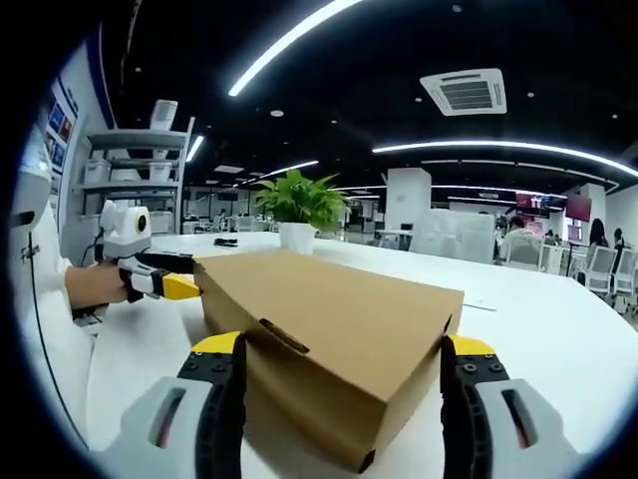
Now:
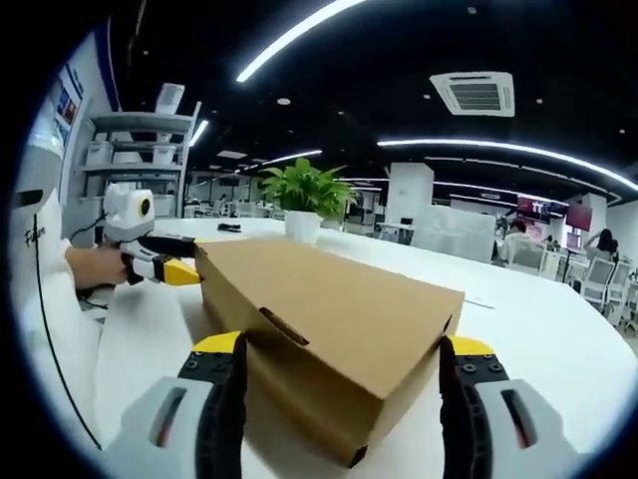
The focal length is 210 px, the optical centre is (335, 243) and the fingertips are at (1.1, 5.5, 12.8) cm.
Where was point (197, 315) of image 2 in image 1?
[200, 330]
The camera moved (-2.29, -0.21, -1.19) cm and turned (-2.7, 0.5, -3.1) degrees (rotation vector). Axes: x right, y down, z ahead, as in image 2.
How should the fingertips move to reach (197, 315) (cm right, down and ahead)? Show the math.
In image 1: (200, 330)
Lens distortion: too large to triangulate
Estimated depth: about 22.7 cm
Right of the camera: about -18.7 cm
Down from the camera: about 9.8 cm
Offset = (right, down, depth) - fingertips = (-18.7, 9.8, 22.7) - (1.1, 5.5, 12.8) = (-19.8, 4.3, 9.9) cm
If I closed now, would that point be between the fingertips? no
